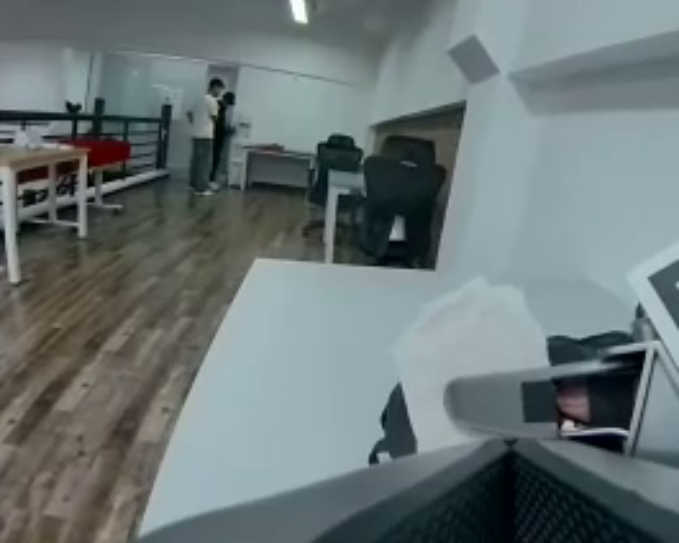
**What is the distance between the cloth at pixel (459,336) and the spot at (354,37), measured point to point, in m? Number only.**
6.35

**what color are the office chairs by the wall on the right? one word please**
black

**Please compare the spot at (339,400) and the spot at (270,311) and say which is nearer to the camera.**
spot at (339,400)

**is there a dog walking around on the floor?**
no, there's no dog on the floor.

**Give the depth of the spot at (260,129) relative to the camera. (in m) Number only.**
5.89

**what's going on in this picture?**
it's an office-like room seen from above a white table, with desks, black chairs and two people standing near the far wall.

**When you look at this photo, can you tell me which of the two, the spot at (511,195) or the cloth at pixel (459,336), is positioned farther away from the camera that took it?**
spot at (511,195)

